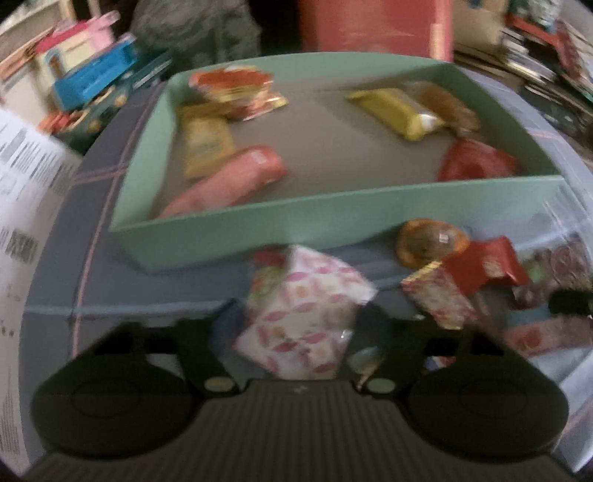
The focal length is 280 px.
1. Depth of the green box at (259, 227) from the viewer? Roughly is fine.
164 mm
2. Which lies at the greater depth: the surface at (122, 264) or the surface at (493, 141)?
the surface at (493, 141)
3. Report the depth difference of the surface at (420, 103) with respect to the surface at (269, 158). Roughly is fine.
66 mm
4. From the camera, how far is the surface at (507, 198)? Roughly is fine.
180 mm
